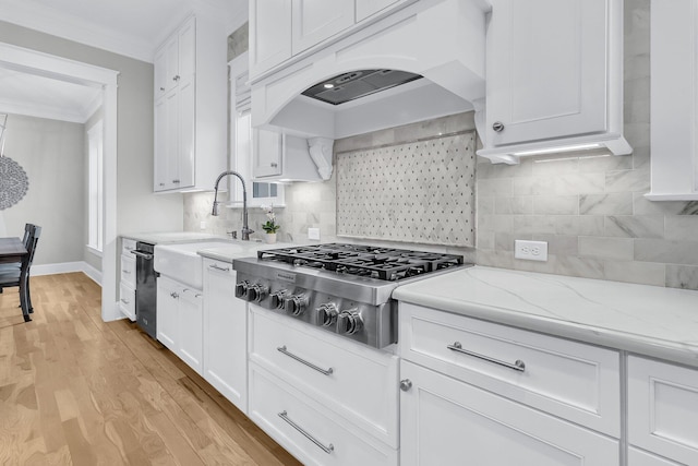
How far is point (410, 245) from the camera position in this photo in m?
1.99

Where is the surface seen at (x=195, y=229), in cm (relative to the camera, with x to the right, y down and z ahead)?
(-179, -4, 414)

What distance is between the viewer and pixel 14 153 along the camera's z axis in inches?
237

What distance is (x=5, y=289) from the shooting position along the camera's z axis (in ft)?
17.0

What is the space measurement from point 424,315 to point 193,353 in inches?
75.7

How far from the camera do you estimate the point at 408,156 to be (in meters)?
1.97

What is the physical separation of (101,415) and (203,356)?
0.61 m

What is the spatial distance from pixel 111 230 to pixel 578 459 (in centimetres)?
433

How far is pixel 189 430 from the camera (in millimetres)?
1946

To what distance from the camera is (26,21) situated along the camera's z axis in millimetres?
3338

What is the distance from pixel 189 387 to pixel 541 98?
102 inches

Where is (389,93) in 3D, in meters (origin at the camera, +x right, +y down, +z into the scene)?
(0.23, -0.80, 2.03)

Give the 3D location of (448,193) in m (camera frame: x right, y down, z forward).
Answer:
(0.51, -0.20, 1.80)

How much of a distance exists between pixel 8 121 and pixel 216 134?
16.6 ft

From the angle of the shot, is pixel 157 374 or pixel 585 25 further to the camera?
pixel 157 374

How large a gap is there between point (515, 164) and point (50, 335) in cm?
422

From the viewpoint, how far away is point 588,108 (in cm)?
109

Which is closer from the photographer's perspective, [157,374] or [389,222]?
[389,222]

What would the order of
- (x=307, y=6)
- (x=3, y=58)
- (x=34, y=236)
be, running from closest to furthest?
(x=307, y=6) < (x=3, y=58) < (x=34, y=236)

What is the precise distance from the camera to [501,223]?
161 cm

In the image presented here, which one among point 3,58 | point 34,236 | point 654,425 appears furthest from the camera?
point 34,236

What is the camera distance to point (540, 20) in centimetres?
119

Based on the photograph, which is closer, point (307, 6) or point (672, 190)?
point (672, 190)
